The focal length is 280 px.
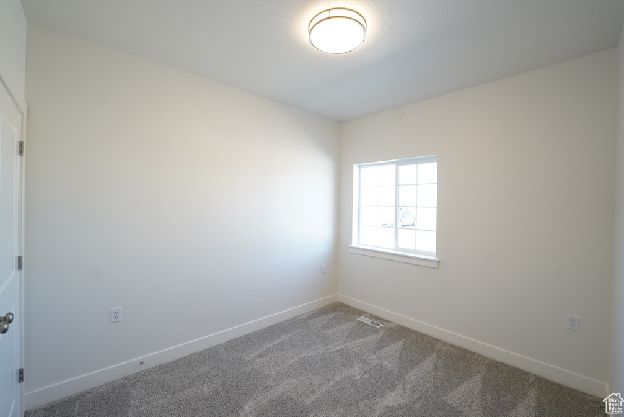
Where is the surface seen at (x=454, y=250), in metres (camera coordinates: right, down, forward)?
(1.44, 0.42, 2.81)

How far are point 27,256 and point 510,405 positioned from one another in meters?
3.38

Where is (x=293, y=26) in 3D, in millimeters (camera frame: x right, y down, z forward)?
(-122, -1190, 1821)

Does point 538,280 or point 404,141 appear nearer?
point 538,280

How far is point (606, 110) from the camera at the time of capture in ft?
6.60

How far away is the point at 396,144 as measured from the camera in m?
3.27

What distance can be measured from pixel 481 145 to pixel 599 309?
5.07 feet

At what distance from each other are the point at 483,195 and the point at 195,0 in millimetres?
2726

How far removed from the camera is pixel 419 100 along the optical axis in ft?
9.99

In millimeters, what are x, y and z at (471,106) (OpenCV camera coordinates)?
(1539, -985, 2685)

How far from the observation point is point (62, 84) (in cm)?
193

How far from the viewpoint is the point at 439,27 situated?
70.6 inches

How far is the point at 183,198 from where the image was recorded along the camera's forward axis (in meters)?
2.50

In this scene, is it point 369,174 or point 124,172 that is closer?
point 124,172

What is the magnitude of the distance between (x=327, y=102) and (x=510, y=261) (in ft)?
7.89

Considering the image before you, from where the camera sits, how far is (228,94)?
9.13 ft

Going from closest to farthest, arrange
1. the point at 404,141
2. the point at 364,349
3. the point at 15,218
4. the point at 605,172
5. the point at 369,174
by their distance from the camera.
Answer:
the point at 15,218
the point at 605,172
the point at 364,349
the point at 404,141
the point at 369,174

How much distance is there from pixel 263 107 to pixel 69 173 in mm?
1818

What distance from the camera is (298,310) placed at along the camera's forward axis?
3429mm

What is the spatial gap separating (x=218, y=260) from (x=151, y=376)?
1037mm

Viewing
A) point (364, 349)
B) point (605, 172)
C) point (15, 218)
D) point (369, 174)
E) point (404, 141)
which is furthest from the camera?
point (369, 174)

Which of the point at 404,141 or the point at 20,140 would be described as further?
the point at 404,141

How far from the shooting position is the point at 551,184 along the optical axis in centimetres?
224
